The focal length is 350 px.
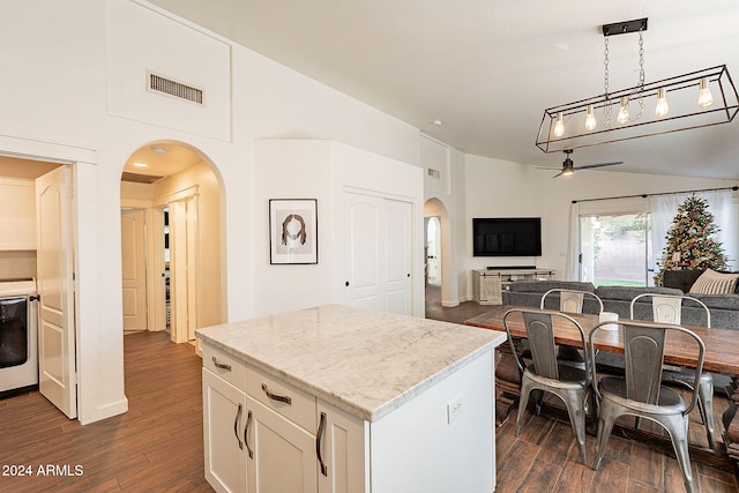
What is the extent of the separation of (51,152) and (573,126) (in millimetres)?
5706

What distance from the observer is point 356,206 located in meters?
4.01

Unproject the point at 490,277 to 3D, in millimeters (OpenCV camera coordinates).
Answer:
(2594, 670, 7438)

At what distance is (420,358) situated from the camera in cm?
137

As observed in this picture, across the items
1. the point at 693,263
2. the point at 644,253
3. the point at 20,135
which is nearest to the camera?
the point at 20,135

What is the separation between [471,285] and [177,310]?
587cm

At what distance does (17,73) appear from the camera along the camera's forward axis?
7.68ft

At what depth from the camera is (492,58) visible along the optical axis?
3428mm

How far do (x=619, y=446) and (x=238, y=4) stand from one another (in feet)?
14.2

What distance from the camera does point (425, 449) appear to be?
4.03 feet

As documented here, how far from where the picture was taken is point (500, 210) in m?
7.98

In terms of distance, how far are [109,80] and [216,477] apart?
9.67ft

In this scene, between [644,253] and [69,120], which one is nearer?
[69,120]

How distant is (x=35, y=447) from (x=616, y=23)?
5.23 metres

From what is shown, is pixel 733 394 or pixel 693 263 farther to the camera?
pixel 693 263

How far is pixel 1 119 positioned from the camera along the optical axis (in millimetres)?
2277

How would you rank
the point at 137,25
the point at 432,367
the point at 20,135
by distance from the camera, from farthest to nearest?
the point at 137,25, the point at 20,135, the point at 432,367

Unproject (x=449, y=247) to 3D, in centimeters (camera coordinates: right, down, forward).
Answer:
(167, 2, 719)

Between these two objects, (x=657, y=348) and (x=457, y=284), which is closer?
(x=657, y=348)

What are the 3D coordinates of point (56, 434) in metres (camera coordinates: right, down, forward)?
(-2.25, 1.35, 2.48)

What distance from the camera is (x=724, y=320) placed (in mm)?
2973

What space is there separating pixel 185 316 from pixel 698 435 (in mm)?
5344

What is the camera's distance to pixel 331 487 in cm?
110
